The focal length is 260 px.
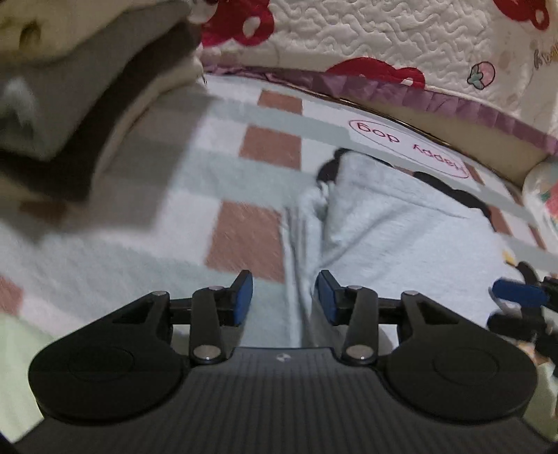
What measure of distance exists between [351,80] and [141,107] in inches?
13.95

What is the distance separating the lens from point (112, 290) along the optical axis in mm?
141

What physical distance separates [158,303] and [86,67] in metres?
0.162

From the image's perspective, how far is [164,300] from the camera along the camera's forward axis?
0.282 feet

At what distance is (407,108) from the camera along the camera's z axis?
439 millimetres

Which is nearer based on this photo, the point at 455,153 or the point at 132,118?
the point at 132,118

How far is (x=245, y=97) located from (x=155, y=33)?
0.178 metres

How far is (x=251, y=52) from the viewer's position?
0.392m

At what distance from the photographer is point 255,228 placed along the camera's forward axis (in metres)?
0.206

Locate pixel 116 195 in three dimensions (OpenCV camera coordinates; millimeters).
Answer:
(-141, -17, 190)

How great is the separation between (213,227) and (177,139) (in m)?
0.124

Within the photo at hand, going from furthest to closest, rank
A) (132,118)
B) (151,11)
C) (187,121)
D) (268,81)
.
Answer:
(268,81)
(187,121)
(132,118)
(151,11)

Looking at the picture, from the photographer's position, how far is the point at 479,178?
426 mm

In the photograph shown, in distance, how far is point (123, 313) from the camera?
0.072 meters

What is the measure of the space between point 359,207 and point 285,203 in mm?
72

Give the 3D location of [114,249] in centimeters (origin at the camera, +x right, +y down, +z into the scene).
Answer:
(-12.1, 2.4, 16.0)

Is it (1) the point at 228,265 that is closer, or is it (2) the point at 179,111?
(1) the point at 228,265

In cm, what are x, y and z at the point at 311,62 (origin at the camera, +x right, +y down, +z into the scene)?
(5.2, -27.1, 40.0)

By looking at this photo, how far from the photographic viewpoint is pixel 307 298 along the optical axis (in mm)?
167

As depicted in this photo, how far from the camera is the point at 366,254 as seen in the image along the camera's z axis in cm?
16.9

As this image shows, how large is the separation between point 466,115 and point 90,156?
0.613m

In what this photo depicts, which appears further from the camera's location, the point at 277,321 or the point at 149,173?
the point at 149,173

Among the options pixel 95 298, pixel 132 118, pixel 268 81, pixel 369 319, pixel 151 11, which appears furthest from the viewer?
pixel 268 81
